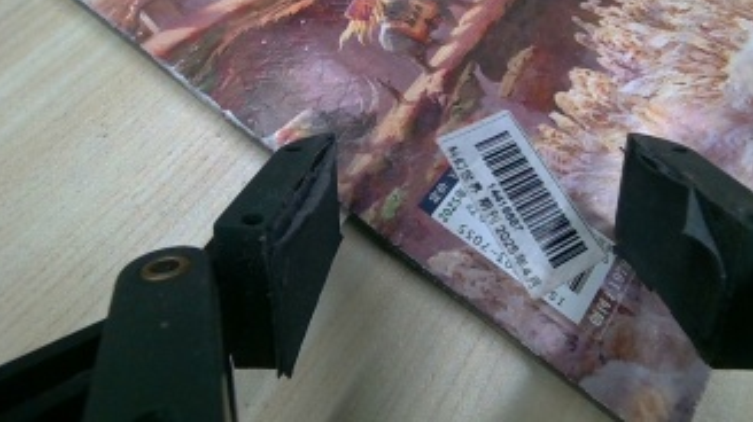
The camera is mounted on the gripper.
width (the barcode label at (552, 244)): 1.8 cm
